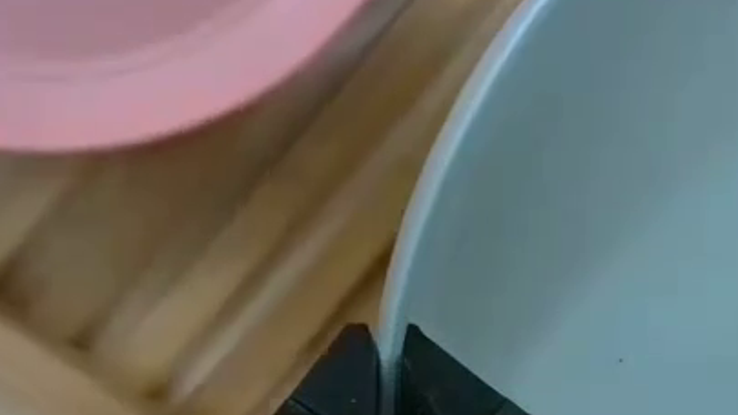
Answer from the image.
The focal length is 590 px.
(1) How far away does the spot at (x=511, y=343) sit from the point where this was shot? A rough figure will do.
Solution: 12 cm
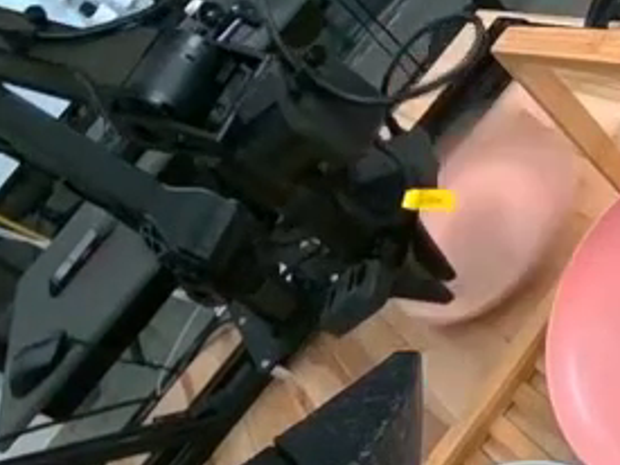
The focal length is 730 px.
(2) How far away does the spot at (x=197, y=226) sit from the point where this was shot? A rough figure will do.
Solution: 67 cm
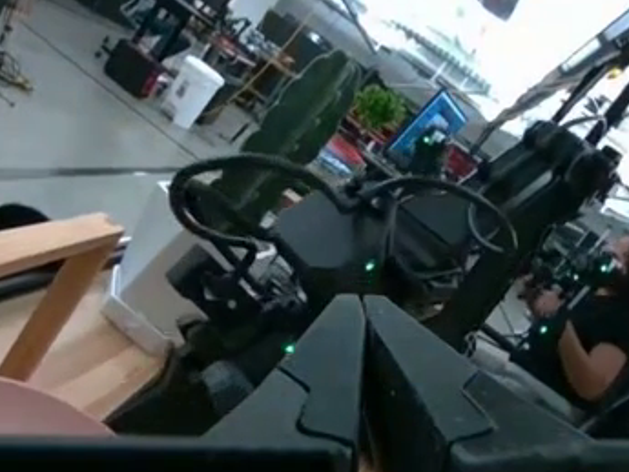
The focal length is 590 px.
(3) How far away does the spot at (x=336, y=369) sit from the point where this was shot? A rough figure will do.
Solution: 7 cm
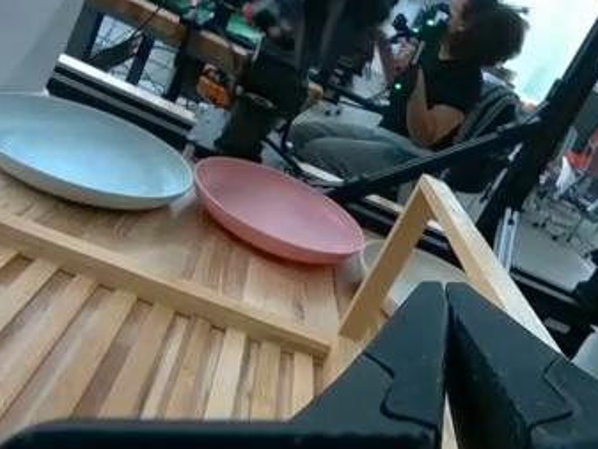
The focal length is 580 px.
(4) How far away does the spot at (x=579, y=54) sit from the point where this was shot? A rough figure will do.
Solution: 70 cm
